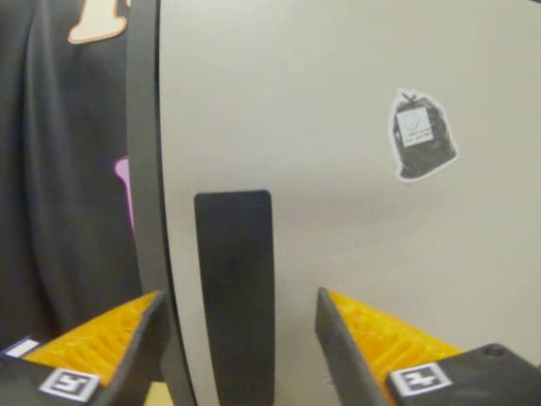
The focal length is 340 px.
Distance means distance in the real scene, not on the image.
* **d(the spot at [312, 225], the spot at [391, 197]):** 0.05 meters
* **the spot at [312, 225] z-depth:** 0.17 meters
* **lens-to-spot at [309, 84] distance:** 0.16 meters
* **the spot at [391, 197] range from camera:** 0.17 meters
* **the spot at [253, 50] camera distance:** 0.15 meters
